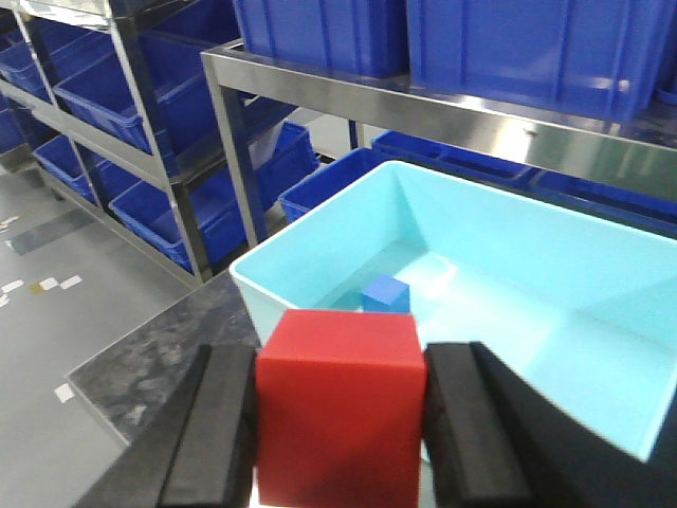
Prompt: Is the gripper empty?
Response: No, it is holding something between its fingers.

Prompt: the depth at the spot at pixel (488, 233)? Tell me briefly.
Response: About 20.2in.

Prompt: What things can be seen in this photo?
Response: Red block, black gripper fingers, small blue cube, light turquoise bin, blue crates, metal shelving, floor

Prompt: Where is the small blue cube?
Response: It is inside the light turquoise bin.

